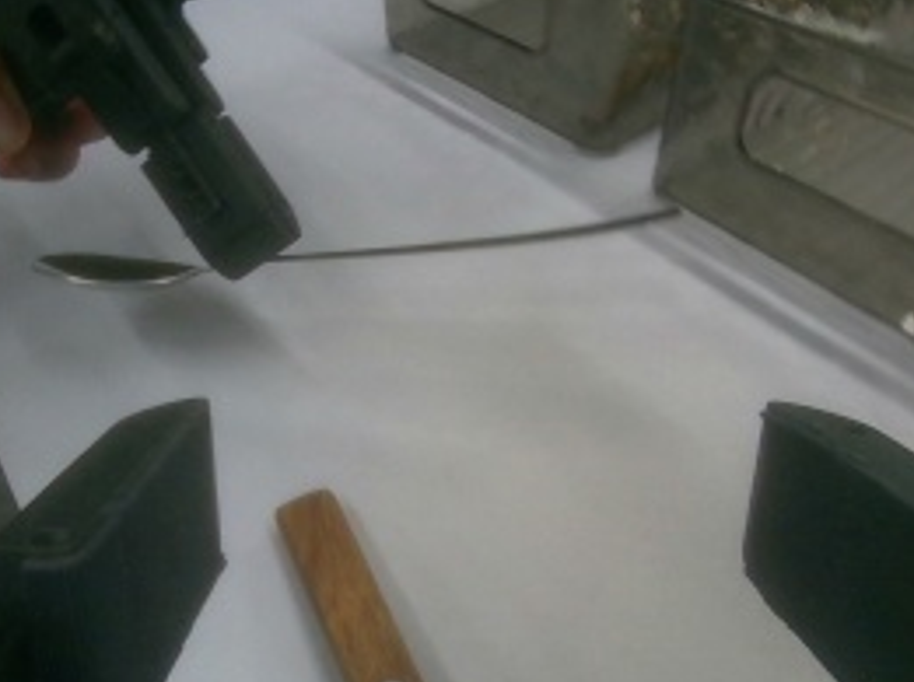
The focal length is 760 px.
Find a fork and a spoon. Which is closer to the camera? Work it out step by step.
Fork: at (372, 662), depth ≈ 16.0 cm
Spoon: at (372, 250), depth ≈ 27.6 cm
Compare the depths: 16.0 < 27.6
Closer to the camera: fork
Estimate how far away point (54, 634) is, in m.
0.063
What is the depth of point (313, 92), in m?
0.357
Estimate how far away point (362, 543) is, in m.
0.195
